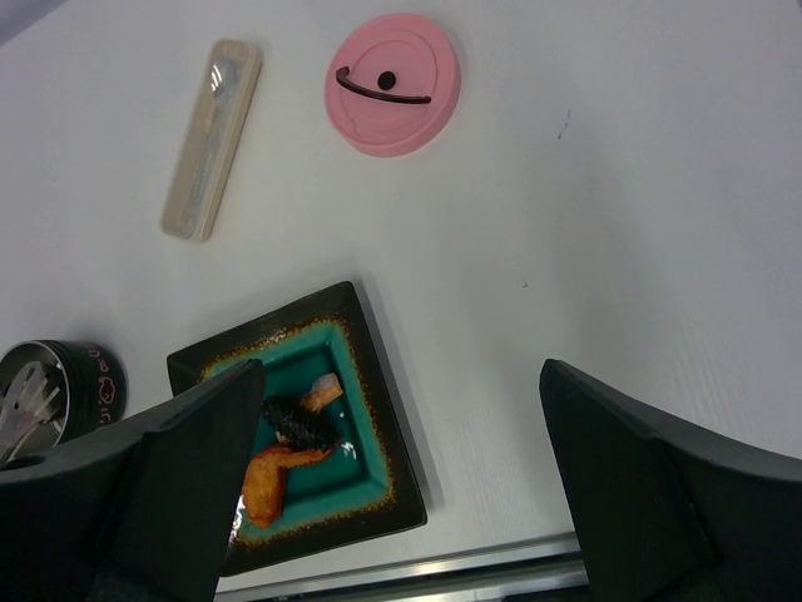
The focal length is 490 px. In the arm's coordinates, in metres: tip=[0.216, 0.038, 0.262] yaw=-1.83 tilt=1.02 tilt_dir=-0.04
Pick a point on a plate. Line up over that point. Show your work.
Plate: at (357, 496)
Spot straight below the gripper: (513, 362)
Gap right in the picture ≈ -0.128 m
Gap up in the picture ≈ -0.108 m
Picture right, in the arm's axes = (cos(yaw), sin(yaw)) = (cos(-1.83), sin(-1.83)) = (-0.256, -0.967)
Picture up, in the arm's axes = (-sin(yaw), cos(yaw)) = (0.967, -0.256)
Move = gap right × picture right + gap up × picture up = -0.128 × (-0.256, -0.967) + (-0.108) × (0.967, -0.256) = (-0.072, 0.151) m
New position = tip + move = (0.216, 0.038) + (-0.072, 0.151) = (0.144, 0.189) m
Length of the move = √((-0.072)² + 0.151²) = 0.167 m
Lined up already (within 0.02 m)? 0.167 ≥ 0.02, so no
